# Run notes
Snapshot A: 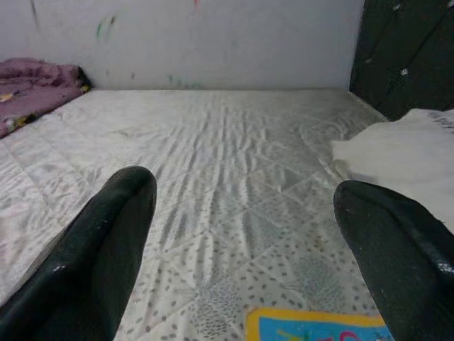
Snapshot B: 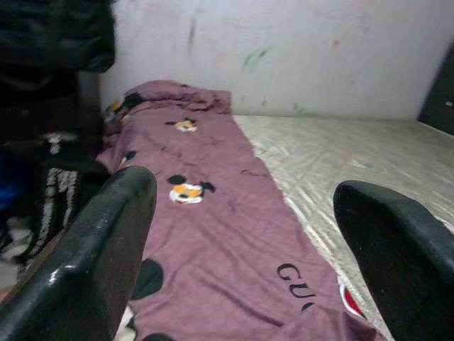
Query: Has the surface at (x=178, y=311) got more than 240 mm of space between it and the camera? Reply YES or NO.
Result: YES
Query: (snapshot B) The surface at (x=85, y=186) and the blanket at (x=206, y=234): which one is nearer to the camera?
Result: the blanket at (x=206, y=234)
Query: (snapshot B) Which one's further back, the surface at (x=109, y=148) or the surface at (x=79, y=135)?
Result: the surface at (x=109, y=148)
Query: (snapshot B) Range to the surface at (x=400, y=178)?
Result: 1058 mm
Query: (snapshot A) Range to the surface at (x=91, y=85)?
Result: 1440 mm
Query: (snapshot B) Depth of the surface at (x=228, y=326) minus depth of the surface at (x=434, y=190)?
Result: -557 mm
